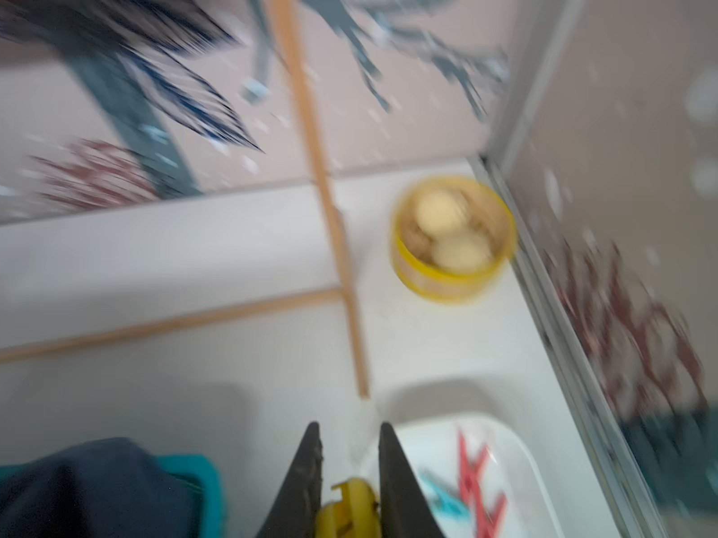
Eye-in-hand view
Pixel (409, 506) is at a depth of 2.6 in.
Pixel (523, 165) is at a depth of 20.8 in.
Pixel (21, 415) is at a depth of 14.9 in.
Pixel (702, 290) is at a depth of 11.2 in.
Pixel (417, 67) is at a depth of 18.8 in.
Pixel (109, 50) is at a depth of 15.8 in.
